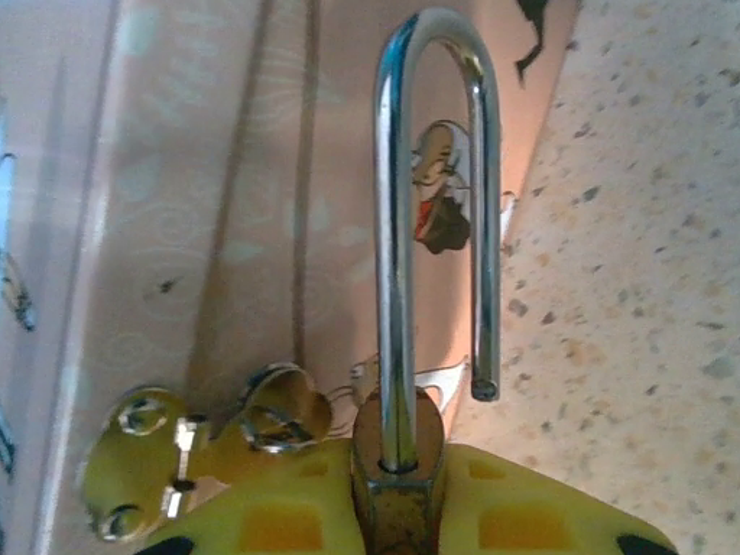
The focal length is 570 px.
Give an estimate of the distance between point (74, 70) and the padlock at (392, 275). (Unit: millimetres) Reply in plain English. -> Just about 48mm.
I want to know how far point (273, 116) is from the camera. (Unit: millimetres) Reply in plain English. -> That's 74mm.
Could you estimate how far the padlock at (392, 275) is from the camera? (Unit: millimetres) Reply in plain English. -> Roughly 72mm.
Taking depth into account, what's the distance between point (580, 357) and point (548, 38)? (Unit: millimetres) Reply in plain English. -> 64mm or so.
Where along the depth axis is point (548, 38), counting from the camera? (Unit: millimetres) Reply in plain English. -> Maybe 109mm.
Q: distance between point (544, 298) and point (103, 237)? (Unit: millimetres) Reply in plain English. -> Roughly 84mm in a straight line.
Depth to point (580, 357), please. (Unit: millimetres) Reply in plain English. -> The camera is 110mm from point (580, 357).
